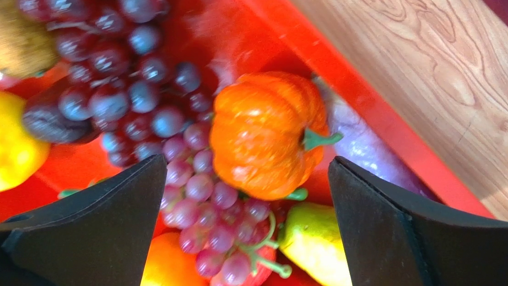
If I wanted my jaws lined up with the small orange pumpkin located at (263,131), how far would I slide sideways? Tell me briefly.
Approximately 1.0cm to the right.
By how much should the gripper move forward to bring its tips level with the small orange pumpkin located at (263,131)? Tell me briefly.
Estimated 1.7cm.
